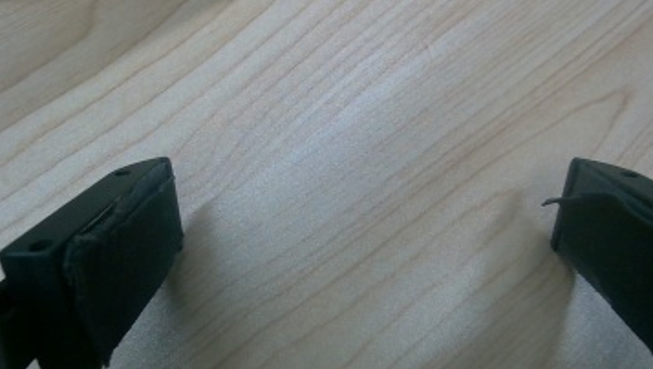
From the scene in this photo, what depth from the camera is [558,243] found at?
0.09m

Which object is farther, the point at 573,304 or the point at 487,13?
the point at 487,13

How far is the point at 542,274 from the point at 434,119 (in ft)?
0.16

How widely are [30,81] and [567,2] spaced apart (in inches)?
6.59

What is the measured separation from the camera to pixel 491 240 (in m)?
0.10

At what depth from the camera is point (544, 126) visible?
0.11 metres

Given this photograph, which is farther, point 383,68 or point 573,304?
point 383,68

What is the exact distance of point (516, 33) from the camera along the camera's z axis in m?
0.12

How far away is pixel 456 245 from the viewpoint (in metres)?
0.10

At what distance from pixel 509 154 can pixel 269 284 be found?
7.1 cm

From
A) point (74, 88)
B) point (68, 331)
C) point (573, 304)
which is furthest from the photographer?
point (74, 88)

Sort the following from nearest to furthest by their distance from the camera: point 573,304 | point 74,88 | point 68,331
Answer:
1. point 68,331
2. point 573,304
3. point 74,88

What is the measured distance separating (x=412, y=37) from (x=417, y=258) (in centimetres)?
6.8

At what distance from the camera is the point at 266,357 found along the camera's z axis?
88 millimetres

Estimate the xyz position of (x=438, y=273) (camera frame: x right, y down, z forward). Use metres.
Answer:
(0.026, 0.021, 0.093)

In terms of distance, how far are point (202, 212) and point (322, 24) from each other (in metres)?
0.07

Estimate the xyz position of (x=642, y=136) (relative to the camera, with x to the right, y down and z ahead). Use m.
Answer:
(0.087, -0.013, 0.106)

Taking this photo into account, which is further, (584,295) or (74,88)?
(74,88)

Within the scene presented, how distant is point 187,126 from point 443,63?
7.6 centimetres

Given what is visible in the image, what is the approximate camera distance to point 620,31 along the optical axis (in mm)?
120

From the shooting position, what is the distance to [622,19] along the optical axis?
4.79 inches

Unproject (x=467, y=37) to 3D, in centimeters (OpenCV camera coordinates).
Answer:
(4.3, -4.5, 12.0)

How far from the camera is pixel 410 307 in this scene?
0.298 feet
